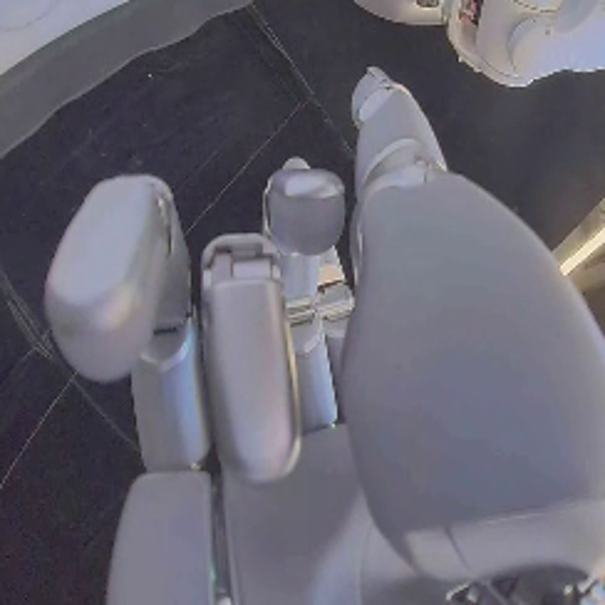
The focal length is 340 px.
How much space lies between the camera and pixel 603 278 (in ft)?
6.62

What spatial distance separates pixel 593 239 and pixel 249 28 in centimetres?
260.2

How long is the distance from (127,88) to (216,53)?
0.22 metres

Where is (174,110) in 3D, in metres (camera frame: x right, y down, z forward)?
(-0.313, -0.335, 0.711)

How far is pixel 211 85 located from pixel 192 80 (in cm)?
4.8

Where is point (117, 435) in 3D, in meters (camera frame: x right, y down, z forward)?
(-0.395, 0.231, 0.667)

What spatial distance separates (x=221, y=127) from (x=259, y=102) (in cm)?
10.2

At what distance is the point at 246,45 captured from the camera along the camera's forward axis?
704 mm

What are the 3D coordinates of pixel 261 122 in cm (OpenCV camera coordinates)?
(-11.2, -34.1, 77.1)

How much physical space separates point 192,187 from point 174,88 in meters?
0.19

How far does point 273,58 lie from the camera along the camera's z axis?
2.385 ft

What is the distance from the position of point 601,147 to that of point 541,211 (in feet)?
1.08

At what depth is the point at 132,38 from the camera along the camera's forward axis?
0.25 m

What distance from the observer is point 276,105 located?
0.77 m

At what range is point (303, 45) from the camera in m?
0.74

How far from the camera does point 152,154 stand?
0.73m

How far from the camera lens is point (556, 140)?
899mm

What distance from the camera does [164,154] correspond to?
0.74 meters
